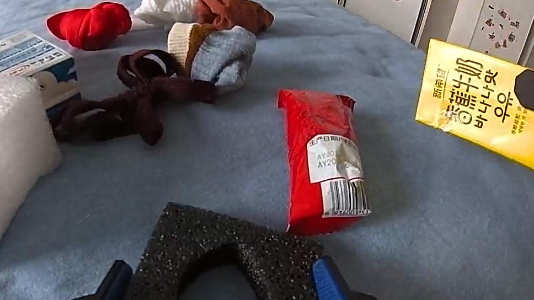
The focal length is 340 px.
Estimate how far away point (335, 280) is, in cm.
10.1
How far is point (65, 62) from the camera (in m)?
0.19
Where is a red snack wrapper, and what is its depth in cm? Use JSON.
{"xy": [329, 197], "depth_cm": 13.0}
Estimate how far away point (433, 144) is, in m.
0.20
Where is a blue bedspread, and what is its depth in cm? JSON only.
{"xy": [473, 247], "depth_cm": 13.6}
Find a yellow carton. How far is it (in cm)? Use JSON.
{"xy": [467, 93], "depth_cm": 14.4}
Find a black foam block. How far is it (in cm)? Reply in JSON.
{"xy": [191, 240], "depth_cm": 12.5}
